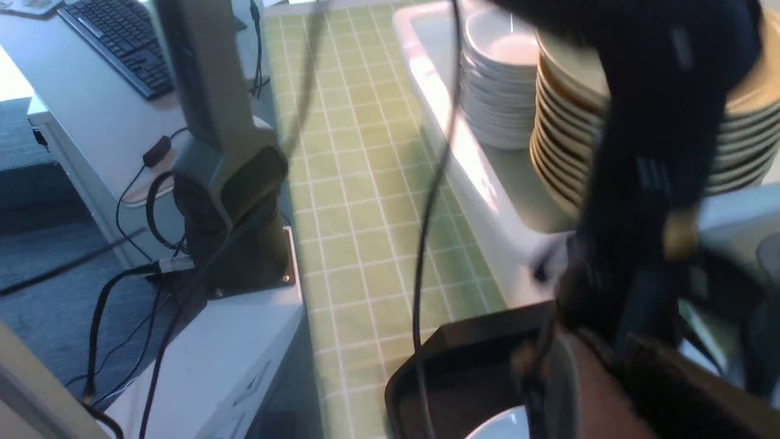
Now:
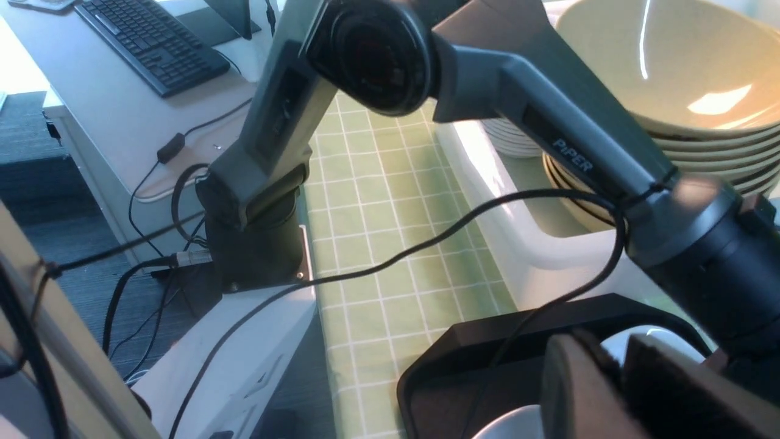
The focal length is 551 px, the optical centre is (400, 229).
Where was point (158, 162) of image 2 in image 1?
[144, 166]
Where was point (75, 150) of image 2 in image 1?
[63, 156]
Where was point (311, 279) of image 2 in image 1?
[297, 282]
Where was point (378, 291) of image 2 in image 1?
[365, 292]
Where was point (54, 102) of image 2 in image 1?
[39, 108]
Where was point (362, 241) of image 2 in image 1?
[349, 241]
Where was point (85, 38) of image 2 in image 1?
[69, 42]
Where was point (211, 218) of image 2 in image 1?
[191, 222]
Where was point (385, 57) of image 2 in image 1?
moved
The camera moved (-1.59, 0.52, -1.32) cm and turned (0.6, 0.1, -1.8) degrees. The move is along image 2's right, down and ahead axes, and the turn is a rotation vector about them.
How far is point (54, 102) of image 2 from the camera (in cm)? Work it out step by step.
Match in image 1: (39, 108)
Lens distortion: small
Corrected for the turn = (39, 108) rotated by (-0.6, -0.1, 1.8) degrees = (42, 103)
Parallax in x = 42 - 54 = -12 px
Pixels from centre = 42 - 400 = -358 px
Depth = (focal length * move right - pixels from centre * move ahead) / parallax = (551 * (-1.59) - (-358) * (-1.32)) / (-12) = (-876.09 - 472.56) / (-12) = -1348.65 / (-12) = 112.4 cm
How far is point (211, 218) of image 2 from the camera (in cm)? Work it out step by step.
Match in image 1: (191, 222)
Lens distortion: small
Corrected for the turn = (191, 222) rotated by (-0.6, -0.1, 1.8) degrees = (190, 221)
Parallax in x = 190 - 211 = -21 px
Pixels from centre = 190 - 400 = -210 px
Depth = (focal length * move right - pixels from centre * move ahead) / parallax = (551 * (-1.59) - (-210) * (-1.32)) / (-21) = (-876.09 - 277.2) / (-21) = -1153.29 / (-21) = 54.9 cm
